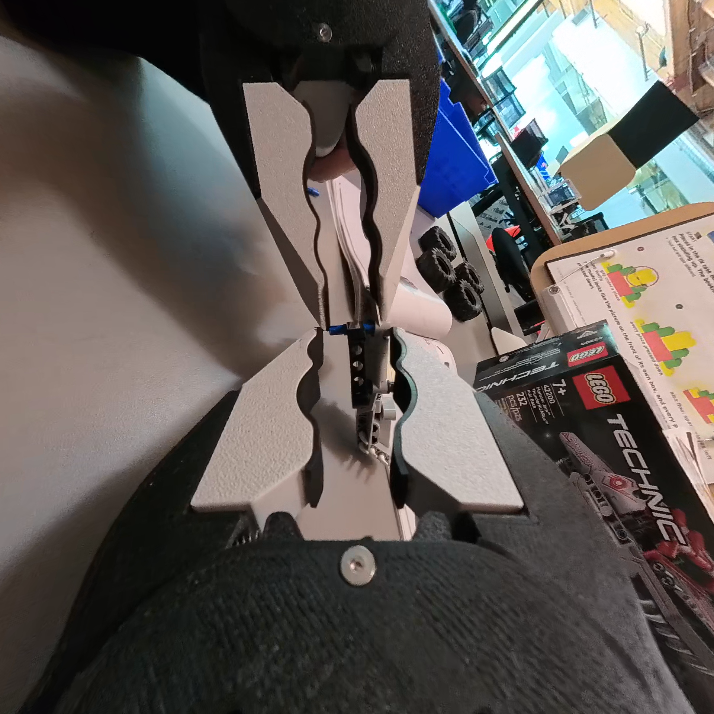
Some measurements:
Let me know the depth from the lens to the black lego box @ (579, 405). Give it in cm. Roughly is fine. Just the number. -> 26
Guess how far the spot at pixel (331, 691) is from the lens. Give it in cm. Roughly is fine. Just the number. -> 4
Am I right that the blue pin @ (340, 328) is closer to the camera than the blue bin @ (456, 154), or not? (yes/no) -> Yes.
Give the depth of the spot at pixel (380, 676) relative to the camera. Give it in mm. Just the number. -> 39
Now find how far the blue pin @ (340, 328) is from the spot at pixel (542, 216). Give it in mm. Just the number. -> 1932
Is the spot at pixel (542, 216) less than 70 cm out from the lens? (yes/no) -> No.
